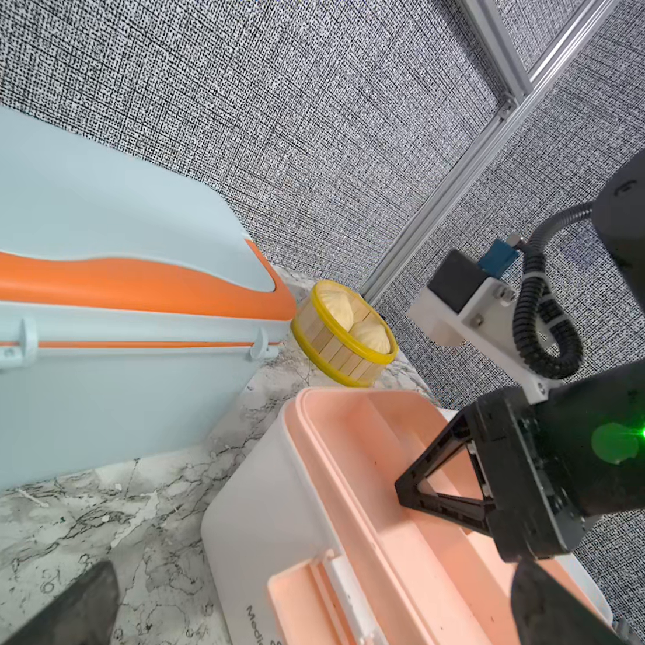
What's the offset between my fingertips and the lid located at <15, 215>, per axis of my own frame, in m? A rough figure will do. Reply in plain English.
From the current fingertip position, the lid located at <15, 215> is reached by moving 0.12 metres left, 0.06 metres up and 0.11 metres forward.
